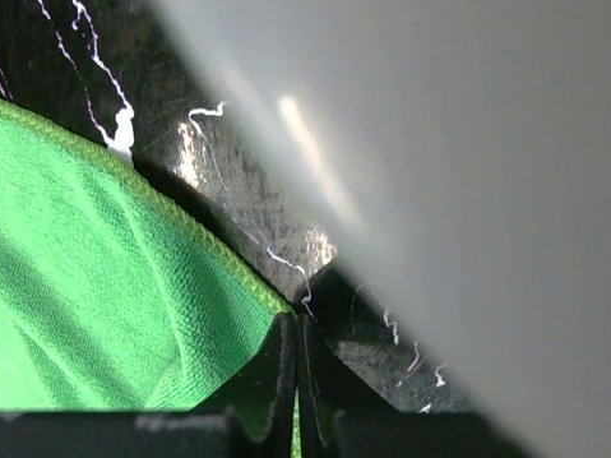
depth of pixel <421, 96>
11.4 centimeters, roughly.
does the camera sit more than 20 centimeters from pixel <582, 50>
nope
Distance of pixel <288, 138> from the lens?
It's about 13.1 centimeters away.
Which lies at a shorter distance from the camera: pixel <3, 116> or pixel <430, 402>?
pixel <430, 402>
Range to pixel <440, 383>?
Somewhere near 13.9 centimeters.
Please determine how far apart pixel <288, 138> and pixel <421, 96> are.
The distance is about 3.6 centimeters.
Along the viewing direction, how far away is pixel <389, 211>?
Roughly 12.7 centimeters from the viewpoint.
